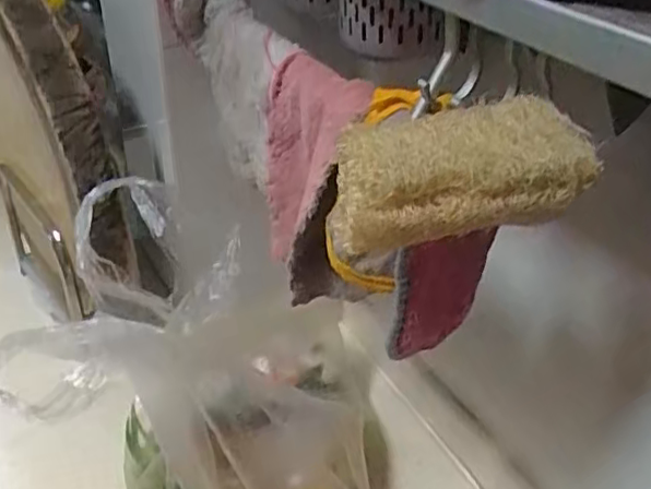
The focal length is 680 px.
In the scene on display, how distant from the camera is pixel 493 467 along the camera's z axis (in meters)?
0.616

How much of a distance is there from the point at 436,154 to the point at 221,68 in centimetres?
28.4

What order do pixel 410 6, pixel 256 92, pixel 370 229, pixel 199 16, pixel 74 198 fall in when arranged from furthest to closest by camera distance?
pixel 74 198 → pixel 199 16 → pixel 256 92 → pixel 410 6 → pixel 370 229

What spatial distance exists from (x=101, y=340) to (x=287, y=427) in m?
0.158

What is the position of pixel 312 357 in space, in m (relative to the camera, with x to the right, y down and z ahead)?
(-0.013, 0.114, 0.685)

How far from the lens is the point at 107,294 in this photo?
582 mm

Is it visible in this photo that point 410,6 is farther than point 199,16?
No

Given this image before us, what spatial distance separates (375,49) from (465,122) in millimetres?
155

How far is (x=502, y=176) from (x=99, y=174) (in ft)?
1.304

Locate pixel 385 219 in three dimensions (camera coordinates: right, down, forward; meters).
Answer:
(0.023, -0.010, 0.269)

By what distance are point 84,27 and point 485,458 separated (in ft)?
2.155

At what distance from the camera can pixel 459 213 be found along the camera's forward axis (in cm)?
27.4

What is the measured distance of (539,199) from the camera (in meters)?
0.281

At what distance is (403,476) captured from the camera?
64.6 cm

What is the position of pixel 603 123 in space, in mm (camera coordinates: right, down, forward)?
(156, -68, 382)

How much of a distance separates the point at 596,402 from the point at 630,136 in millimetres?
214

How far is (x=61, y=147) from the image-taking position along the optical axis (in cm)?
56.1

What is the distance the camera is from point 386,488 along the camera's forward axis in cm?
63.6

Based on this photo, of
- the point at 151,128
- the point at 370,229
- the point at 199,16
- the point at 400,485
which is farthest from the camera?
the point at 151,128

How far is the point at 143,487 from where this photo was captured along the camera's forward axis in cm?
56.3

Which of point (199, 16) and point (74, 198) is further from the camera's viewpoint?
point (74, 198)

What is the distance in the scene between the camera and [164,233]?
583 mm

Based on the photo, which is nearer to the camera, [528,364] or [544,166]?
[544,166]
